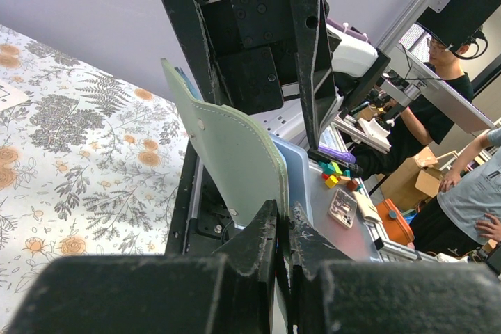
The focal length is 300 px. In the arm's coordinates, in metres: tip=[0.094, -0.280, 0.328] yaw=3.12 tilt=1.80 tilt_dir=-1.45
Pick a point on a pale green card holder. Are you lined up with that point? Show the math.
Pale green card holder: pixel (238, 153)
Where the gripper would land if it went straight down: below the image
Error right in the image ≈ -0.030 m
Error up in the image ≈ 0.015 m
Image right, in the arm's axes = (cos(yaw), sin(yaw)) = (cos(3.12), sin(3.12)) = (-1.000, 0.022)
Image up, in the arm's axes = (-sin(yaw), cos(yaw)) = (-0.022, -1.000)
Move = error right × image right + error up × image up = -0.030 × (-1.000, 0.022) + 0.015 × (-0.022, -1.000) = (0.030, -0.016) m
Target = tip + move = (0.094, -0.280) + (0.030, -0.016) = (0.124, -0.296) m
Distance to move = √(0.030² + (-0.016)²) = 0.034 m
Lined up (within 0.02 m)? 0.034 ≥ 0.02, so no
